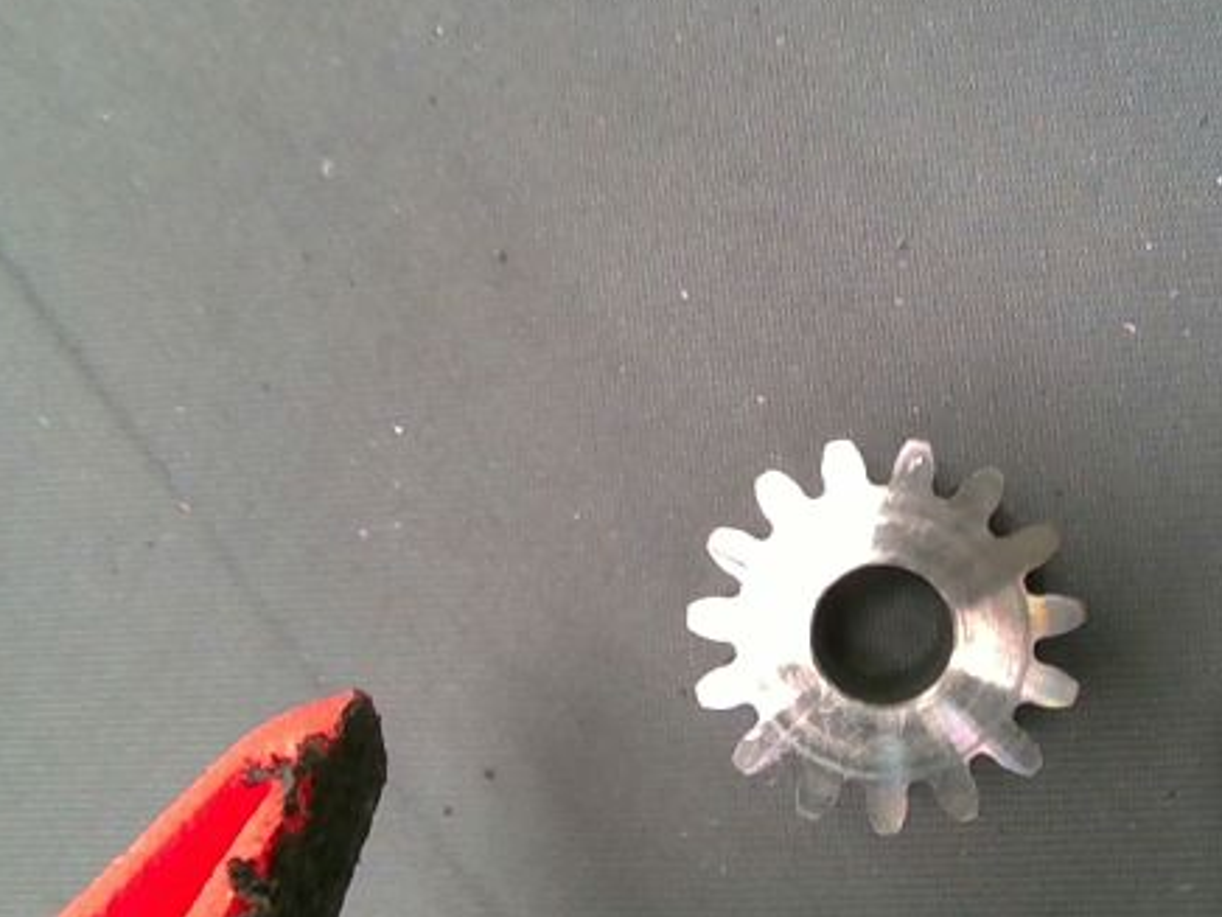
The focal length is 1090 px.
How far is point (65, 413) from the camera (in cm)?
14.9
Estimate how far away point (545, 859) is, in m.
0.140
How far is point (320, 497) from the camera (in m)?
0.145
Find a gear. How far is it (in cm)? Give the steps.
Pixel: (847, 738)
Edge pixels: (885, 486), (885, 834)
Apparent size = 834 - 486 = 348 px
Actual size ≈ 3.6 cm
Depth = focal length × actual size / apparent size = 1090 × 3.6 / 348 = 11.3 cm
